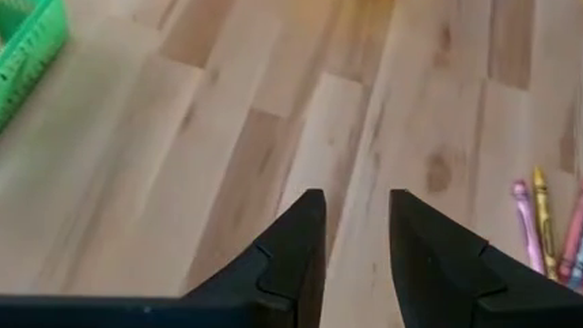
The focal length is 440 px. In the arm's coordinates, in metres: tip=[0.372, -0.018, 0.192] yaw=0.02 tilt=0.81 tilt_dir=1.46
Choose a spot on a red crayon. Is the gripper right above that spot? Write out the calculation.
Red crayon: pixel (582, 207)
Going straight down, the gripper lands at: (295, 298)
Gap right in the image: about 0.221 m
Gap up in the image: about 0.069 m
Image right, in the arm's axes = (cos(yaw), sin(yaw)) = (cos(0.02), sin(0.02)) = (1.000, 0.020)
Image up, in the arm's axes = (-sin(yaw), cos(yaw)) = (-0.020, 1.000)
Move = gap right * image right + gap up * image up = 0.221 * (1.000, 0.020) + 0.069 * (-0.020, 1.000) = (0.220, 0.073) m
Goal = tip + move = (0.372, -0.018) + (0.220, 0.073) = (0.592, 0.055) m
Length of the move = sqrt(0.220^2 + 0.073^2) = 0.232 m
Lined up (within 0.02 m)? 0.232 >= 0.02, so no
